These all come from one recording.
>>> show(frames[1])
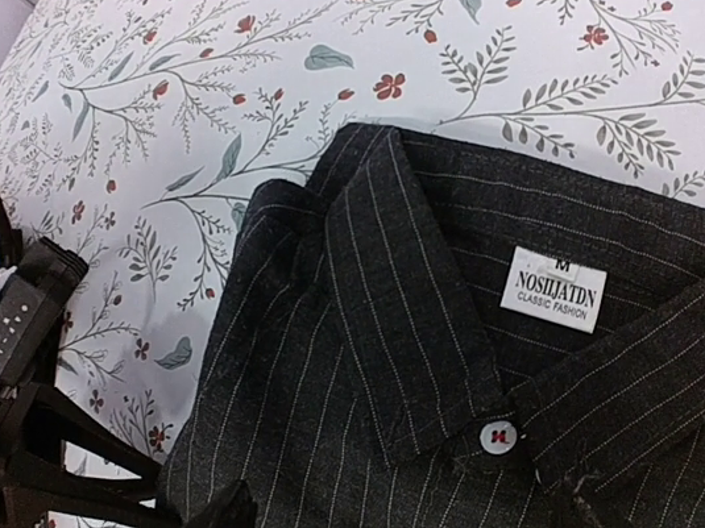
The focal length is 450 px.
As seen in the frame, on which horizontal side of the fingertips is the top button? right
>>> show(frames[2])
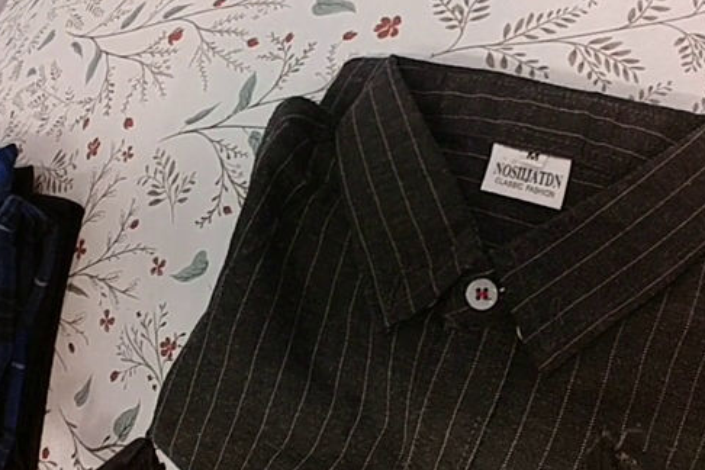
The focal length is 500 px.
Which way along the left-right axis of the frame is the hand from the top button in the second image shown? left
